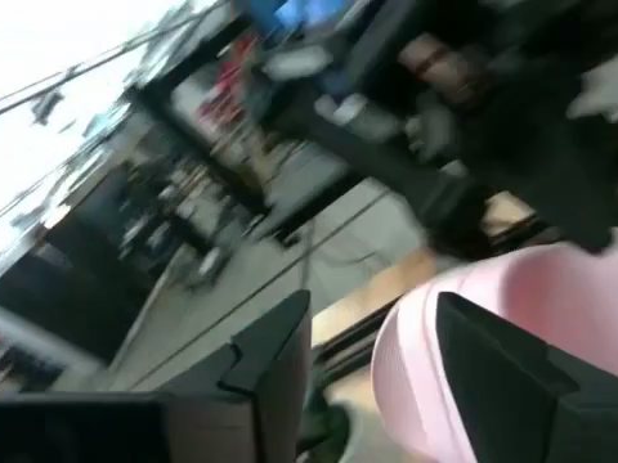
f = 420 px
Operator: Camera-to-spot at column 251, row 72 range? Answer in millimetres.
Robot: Approx. 449 mm.
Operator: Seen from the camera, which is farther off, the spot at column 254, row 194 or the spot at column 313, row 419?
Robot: The spot at column 254, row 194.
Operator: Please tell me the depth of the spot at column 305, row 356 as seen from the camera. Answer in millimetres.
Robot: Approx. 92 mm.
